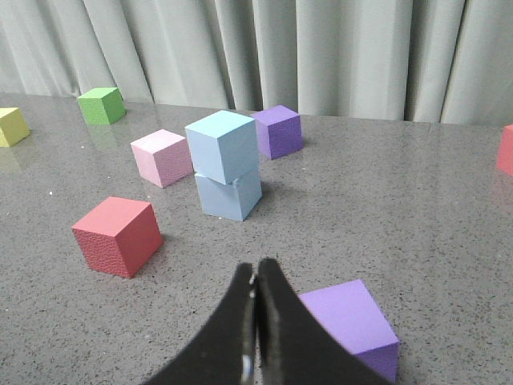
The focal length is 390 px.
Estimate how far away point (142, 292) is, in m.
0.416
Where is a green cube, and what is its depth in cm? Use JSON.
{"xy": [102, 107], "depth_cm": 81.9}
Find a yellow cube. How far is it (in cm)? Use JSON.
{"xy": [13, 126], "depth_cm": 80.4}
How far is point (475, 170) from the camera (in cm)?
53.5
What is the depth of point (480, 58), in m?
0.600
